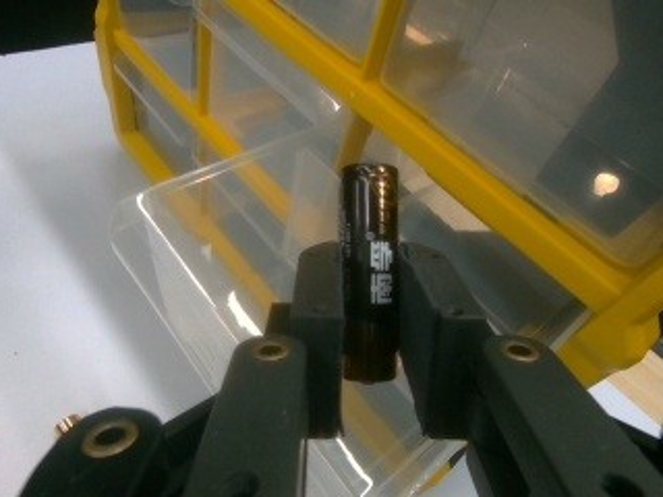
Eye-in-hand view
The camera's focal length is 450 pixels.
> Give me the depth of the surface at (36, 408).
27.0 cm
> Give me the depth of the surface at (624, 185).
12.8 cm
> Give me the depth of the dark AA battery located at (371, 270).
10.3 cm
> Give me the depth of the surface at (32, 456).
25.4 cm
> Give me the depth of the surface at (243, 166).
16.3 cm
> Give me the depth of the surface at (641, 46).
11.4 cm
